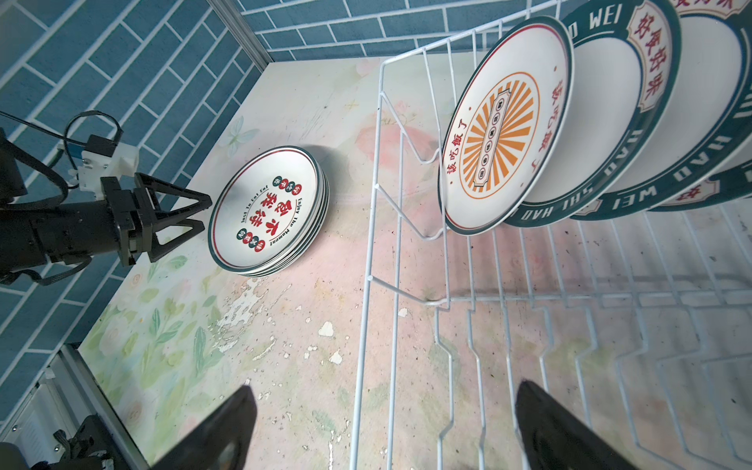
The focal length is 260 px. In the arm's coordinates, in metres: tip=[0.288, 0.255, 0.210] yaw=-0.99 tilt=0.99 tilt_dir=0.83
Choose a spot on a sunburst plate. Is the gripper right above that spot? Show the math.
Sunburst plate: at (504, 130)
Going straight down, the gripper lands at: (449, 394)
Gap right in the image ≈ 0.086 m
Gap up in the image ≈ 0.206 m
Image right, in the arm's axes = (cos(yaw), sin(yaw)) = (cos(-0.99), sin(-0.99)) = (0.549, -0.836)
Image up, in the arm's axes = (-sin(yaw), cos(yaw)) = (0.836, 0.549)
Move = gap right * image right + gap up * image up = 0.086 * (0.549, -0.836) + 0.206 * (0.836, 0.549) = (0.219, 0.041) m
Target = tip + move = (0.288, 0.255) + (0.219, 0.041) = (0.507, 0.296) m
Distance to move = sqrt(0.219^2 + 0.041^2) = 0.223 m
Lined up (within 0.02 m)? 0.223 >= 0.02, so no
